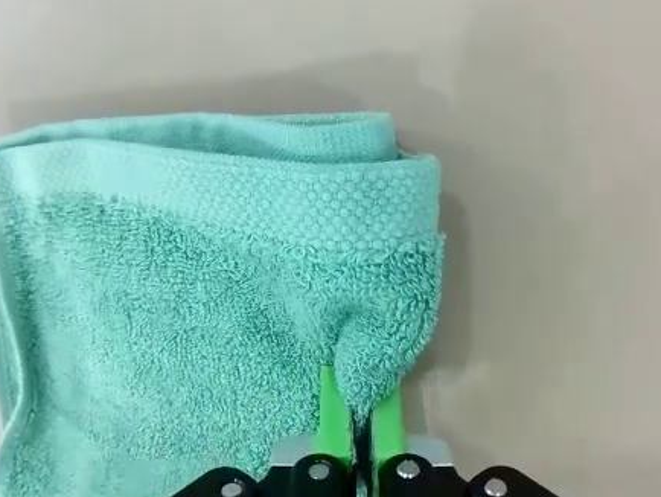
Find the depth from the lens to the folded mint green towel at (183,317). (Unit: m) Maybe 0.150 m.
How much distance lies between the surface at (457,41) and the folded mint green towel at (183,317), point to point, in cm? 10.8 cm or so.
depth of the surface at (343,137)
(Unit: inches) Looks like 4.8 in.
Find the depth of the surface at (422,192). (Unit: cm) Roughly 12.1 cm.
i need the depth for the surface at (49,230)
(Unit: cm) It's 16.0 cm away.
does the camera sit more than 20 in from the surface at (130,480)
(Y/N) N.
